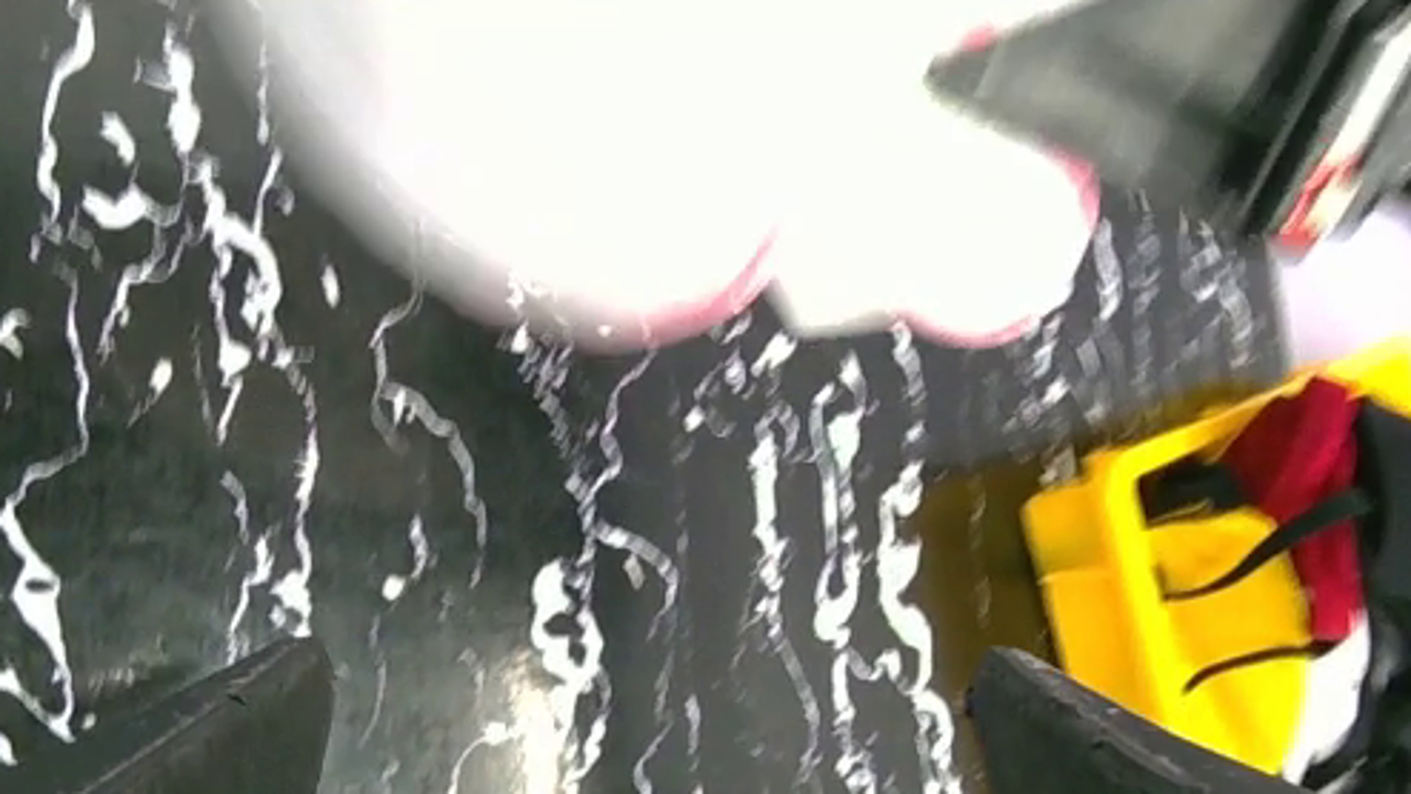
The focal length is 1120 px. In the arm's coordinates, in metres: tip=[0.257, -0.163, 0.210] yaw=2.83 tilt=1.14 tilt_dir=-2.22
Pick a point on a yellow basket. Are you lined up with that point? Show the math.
Yellow basket: at (1118, 638)
Going straight down, the gripper lands at: (229, 677)
Offset right in the picture ≈ 0.377 m
Offset up in the picture ≈ 0.025 m
Picture right, in the arm's axes = (cos(yaw), sin(yaw)) = (cos(2.83), sin(2.83)) = (-0.952, 0.307)
Picture up, in the arm's axes = (-sin(yaw), cos(yaw)) = (-0.307, -0.952)
Move = offset right · picture right + offset up · picture up = 0.377 · (-0.952, 0.307) + 0.025 · (-0.307, -0.952) = (-0.367, 0.092) m
New position = tip + move = (0.257, -0.163) + (-0.367, 0.092) = (-0.110, -0.071) m
Length of the move = √((-0.367)² + 0.092²) = 0.378 m
Lined up (within 0.02 m)? 0.378 ≥ 0.02, so no
